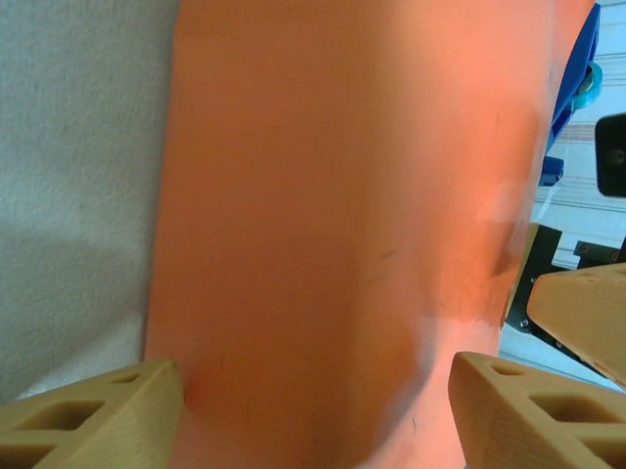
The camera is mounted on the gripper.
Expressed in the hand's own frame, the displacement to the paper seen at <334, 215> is 0.2 inches right, 1.6 inches up and 0.1 inches forward.
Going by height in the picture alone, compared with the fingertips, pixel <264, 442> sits lower.
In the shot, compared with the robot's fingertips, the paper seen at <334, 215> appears higher.
